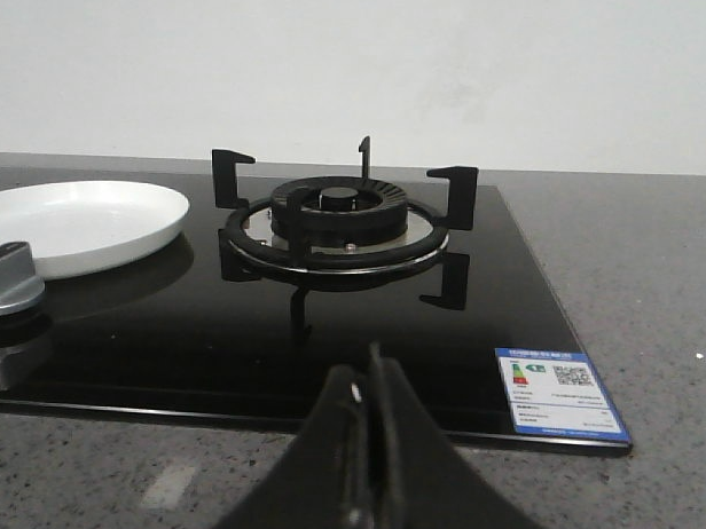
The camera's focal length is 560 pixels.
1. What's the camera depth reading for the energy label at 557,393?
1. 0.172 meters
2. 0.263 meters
2.
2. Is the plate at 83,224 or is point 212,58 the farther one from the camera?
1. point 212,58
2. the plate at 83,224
1.
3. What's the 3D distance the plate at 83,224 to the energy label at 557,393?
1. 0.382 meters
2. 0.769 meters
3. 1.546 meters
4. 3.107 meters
1.
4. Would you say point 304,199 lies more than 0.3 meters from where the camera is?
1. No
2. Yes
2.
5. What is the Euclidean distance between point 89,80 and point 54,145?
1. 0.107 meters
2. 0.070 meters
1.
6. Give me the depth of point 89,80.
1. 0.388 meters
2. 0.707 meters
2.
